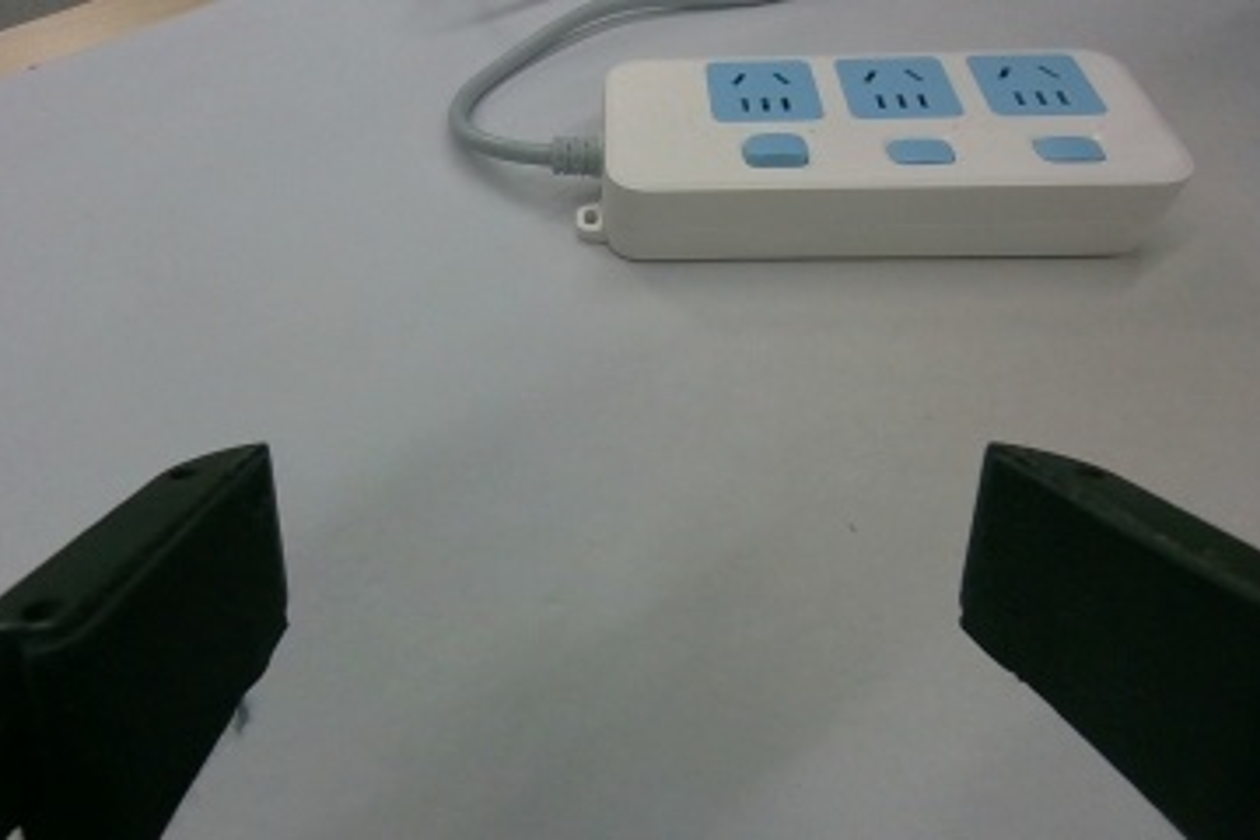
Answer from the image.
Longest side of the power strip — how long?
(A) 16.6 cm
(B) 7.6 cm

A

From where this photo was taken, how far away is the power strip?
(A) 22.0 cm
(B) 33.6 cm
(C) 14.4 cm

A

